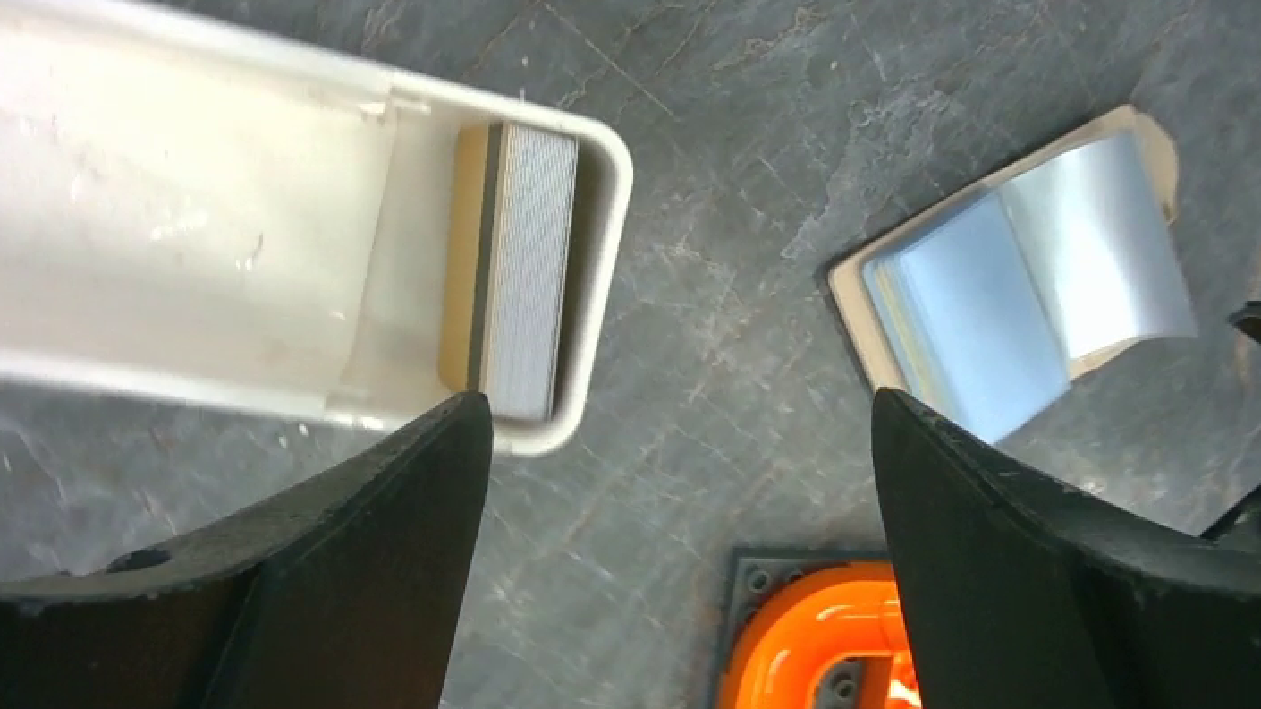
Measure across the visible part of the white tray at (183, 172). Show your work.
True span ≈ 12.1 cm
Opposite edges: (201, 404), (280, 40)
Span in pixels = √((280 − 201)² + (404 − 40)²) = 372 px
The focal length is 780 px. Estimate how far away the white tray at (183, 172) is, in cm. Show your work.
Depth = focal length × true span / span in pixels = 780 × 12.1 / 372 = 25.4 cm
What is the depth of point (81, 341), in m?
0.240
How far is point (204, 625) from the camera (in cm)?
6.0
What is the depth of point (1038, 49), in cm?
32.9
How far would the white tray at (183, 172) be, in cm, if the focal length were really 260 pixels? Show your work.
Depth = focal length × true span / span in pixels = 260 × 12.1 / 372 = 8.5 cm
